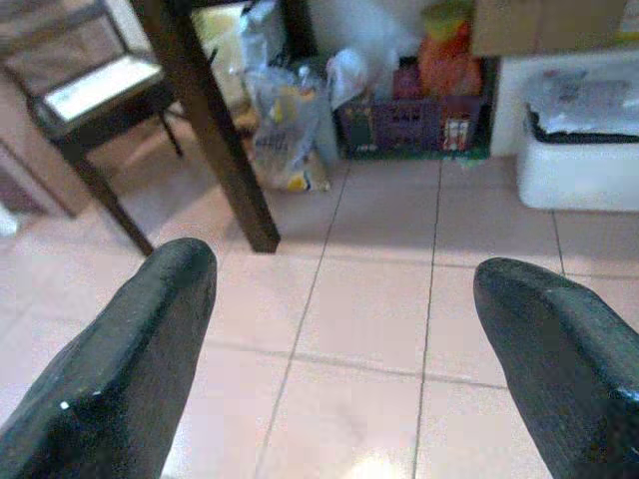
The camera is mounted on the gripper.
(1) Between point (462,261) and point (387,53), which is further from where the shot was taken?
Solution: Point (387,53).
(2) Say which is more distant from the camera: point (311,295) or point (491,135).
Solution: Point (491,135).
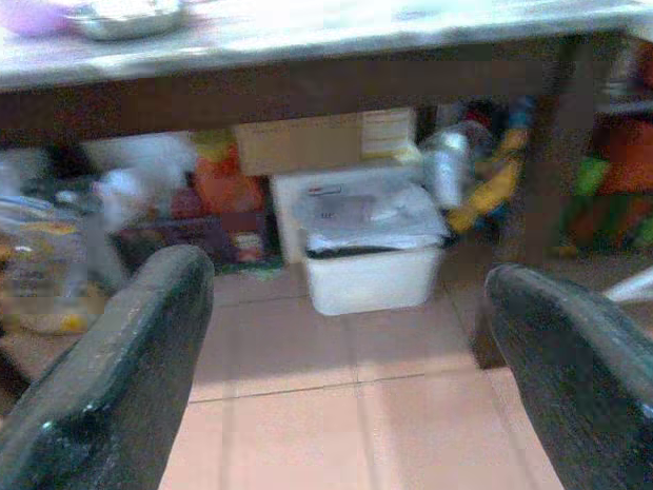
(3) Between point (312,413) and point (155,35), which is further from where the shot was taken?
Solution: Point (312,413).
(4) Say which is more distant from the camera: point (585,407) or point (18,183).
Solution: Point (18,183).
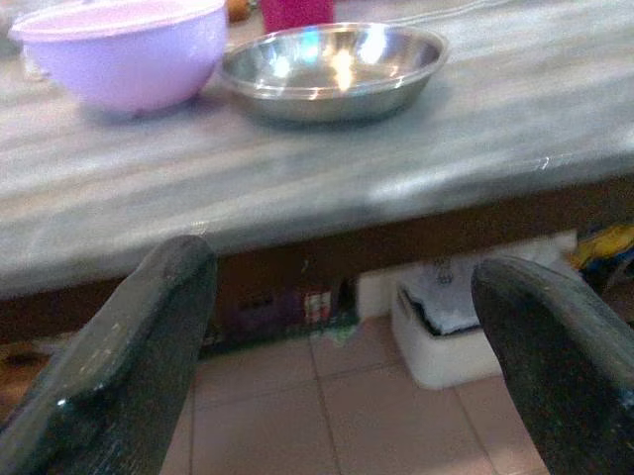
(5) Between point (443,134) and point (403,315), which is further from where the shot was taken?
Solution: Point (403,315).
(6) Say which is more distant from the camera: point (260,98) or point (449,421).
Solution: Point (449,421).
